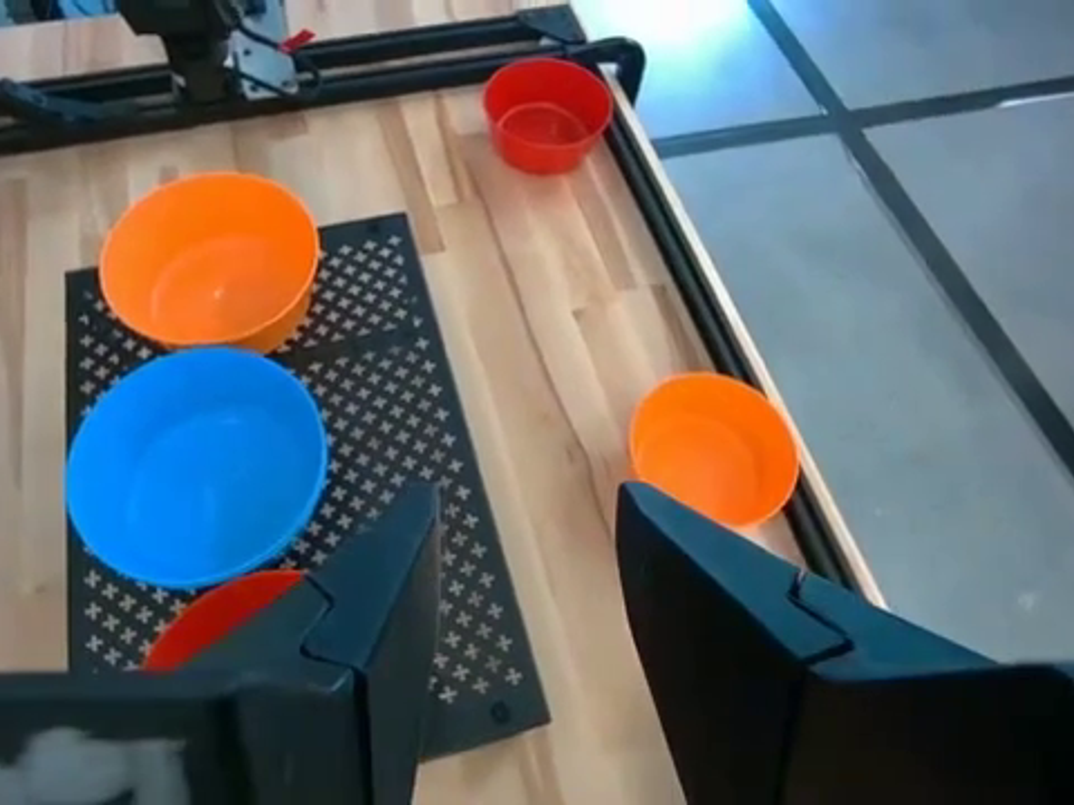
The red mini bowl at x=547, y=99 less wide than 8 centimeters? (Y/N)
N
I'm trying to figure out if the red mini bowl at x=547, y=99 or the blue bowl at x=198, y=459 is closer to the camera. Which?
The blue bowl
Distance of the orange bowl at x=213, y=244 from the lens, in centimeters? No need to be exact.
Approx. 45 centimeters
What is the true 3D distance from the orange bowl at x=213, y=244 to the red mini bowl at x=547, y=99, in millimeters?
Approx. 411 millimeters
